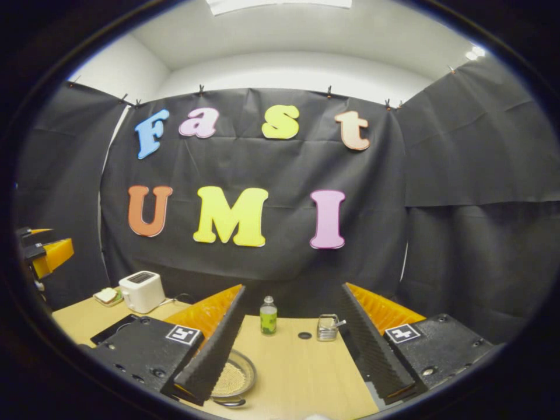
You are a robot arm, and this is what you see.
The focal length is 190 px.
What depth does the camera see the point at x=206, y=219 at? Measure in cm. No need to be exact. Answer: 88
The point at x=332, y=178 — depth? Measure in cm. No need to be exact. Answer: 90
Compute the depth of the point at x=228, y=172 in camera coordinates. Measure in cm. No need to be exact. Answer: 92
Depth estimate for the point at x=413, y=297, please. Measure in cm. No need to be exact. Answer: 67
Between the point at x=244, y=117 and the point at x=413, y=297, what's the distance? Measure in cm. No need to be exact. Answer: 143
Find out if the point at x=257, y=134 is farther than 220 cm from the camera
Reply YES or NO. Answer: NO.
